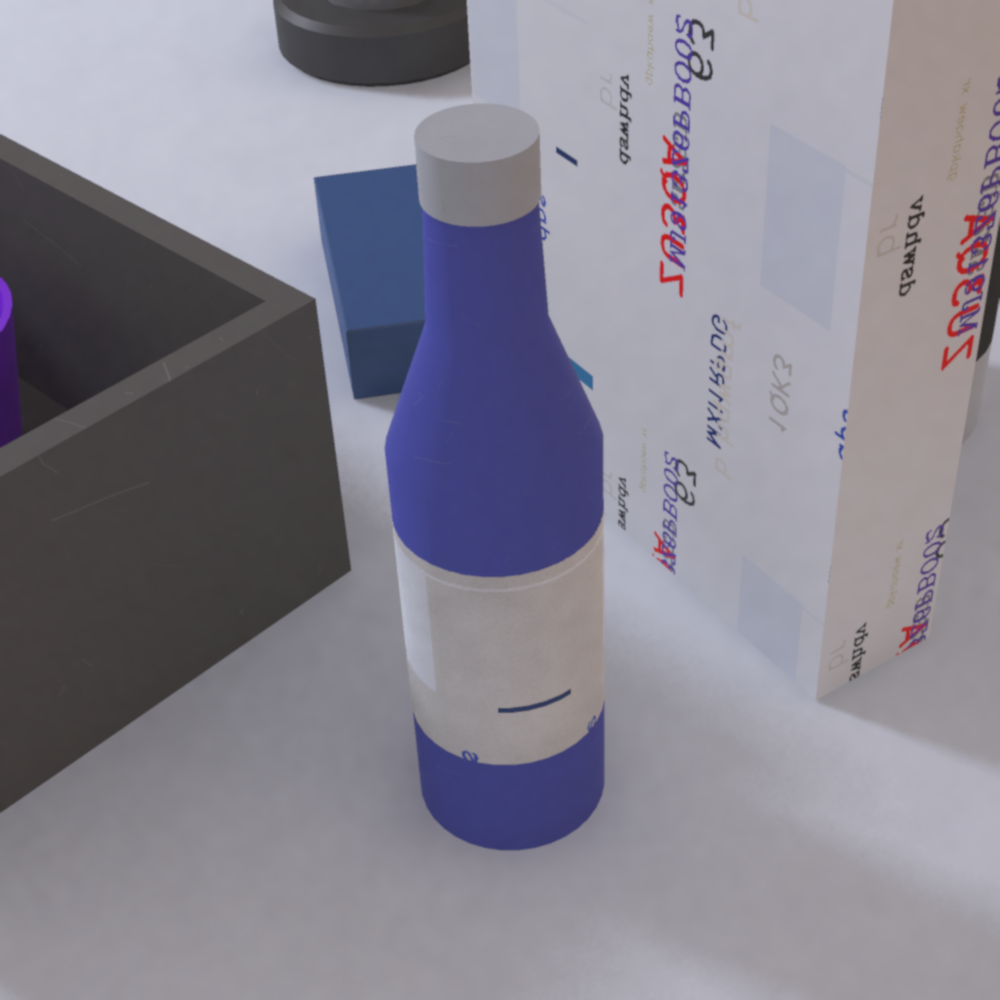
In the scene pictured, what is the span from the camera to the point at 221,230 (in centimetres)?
82.8

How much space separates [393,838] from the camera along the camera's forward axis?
0.532 metres

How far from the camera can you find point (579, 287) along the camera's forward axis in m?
0.599

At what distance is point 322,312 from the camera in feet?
2.518

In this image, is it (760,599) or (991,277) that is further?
(991,277)

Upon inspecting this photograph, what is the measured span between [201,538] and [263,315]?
78 mm

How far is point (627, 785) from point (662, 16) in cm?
23.9

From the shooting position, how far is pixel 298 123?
2.994 ft

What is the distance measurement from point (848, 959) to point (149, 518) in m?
0.254

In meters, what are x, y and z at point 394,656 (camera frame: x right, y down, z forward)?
(-0.037, 0.055, 0.595)

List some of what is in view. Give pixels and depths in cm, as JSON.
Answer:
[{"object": "bottle", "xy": [497, 505], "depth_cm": 43.8}]

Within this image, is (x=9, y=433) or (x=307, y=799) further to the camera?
(x=9, y=433)

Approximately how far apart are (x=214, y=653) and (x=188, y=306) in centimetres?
12.2

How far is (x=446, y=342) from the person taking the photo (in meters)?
0.426

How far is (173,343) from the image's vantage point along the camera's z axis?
615 millimetres

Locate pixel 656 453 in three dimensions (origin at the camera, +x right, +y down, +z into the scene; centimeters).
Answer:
(5.5, -1.6, 59.7)

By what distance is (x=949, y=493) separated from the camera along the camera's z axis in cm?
54.7

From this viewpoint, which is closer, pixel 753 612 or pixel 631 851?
pixel 631 851
